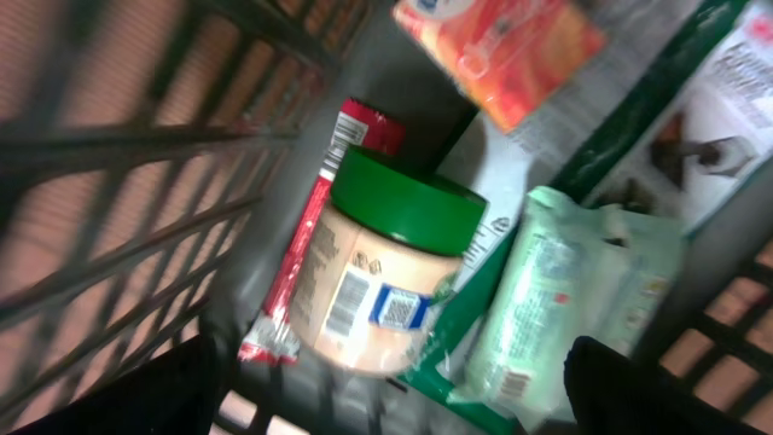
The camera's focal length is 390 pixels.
* **offset from gripper axis to the red packet at 366,128:** left 11 mm and up 26 mm
* **hand lateral shift for the barcode at 355,285:** left 12 mm
* **camera range to the red packet at 366,128:** 194 mm
* **the barcode at 355,285 along-axis offset from the jaw tips:** 52 mm
